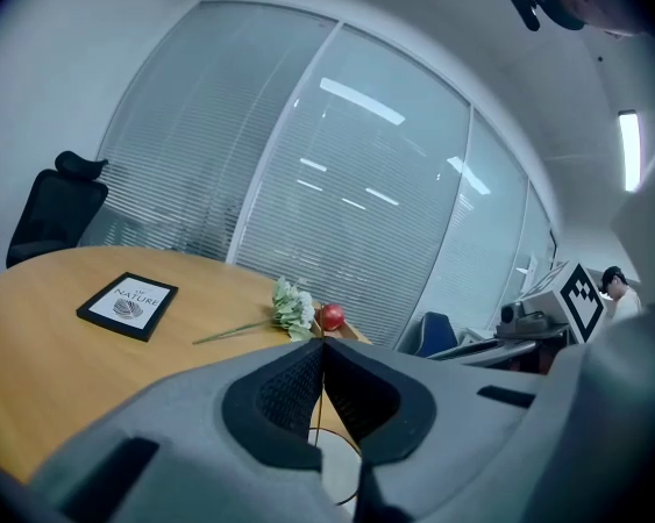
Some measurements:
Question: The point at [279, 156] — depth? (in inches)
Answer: 27.6

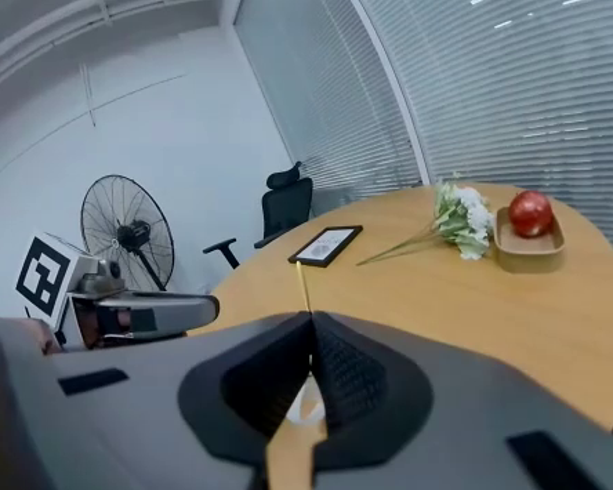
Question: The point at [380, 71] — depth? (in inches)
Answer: 24.5

